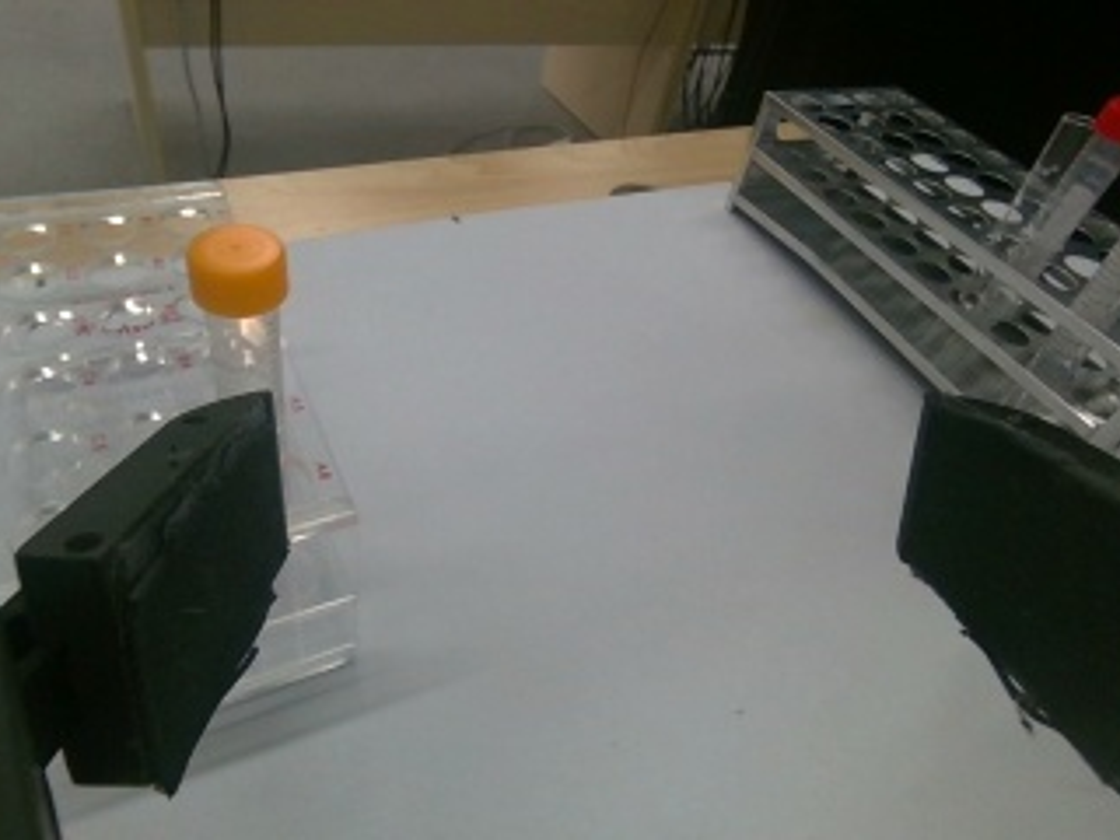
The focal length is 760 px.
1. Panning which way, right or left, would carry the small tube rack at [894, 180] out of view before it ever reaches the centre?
left
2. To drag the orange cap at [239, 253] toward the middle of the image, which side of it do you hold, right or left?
right
